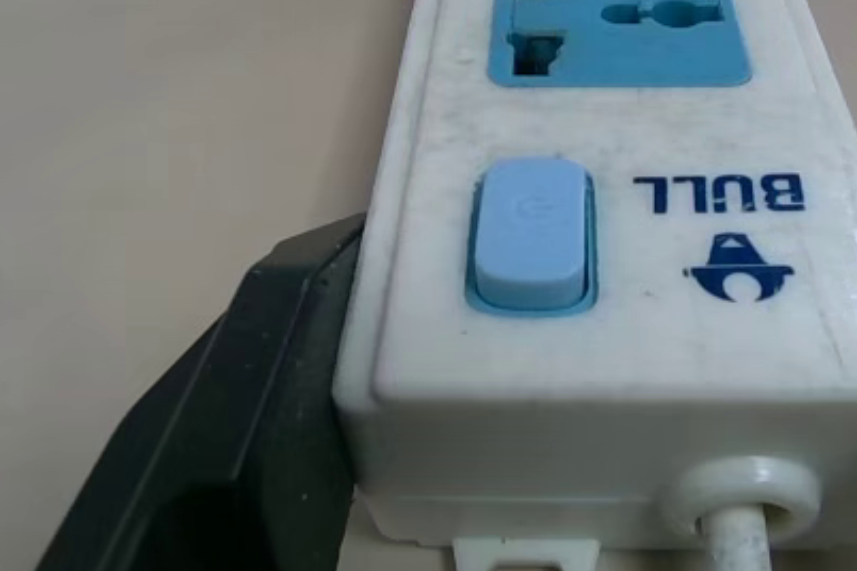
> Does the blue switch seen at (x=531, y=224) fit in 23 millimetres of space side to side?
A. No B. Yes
B
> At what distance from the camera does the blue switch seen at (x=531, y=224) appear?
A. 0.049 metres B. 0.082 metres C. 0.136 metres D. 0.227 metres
B
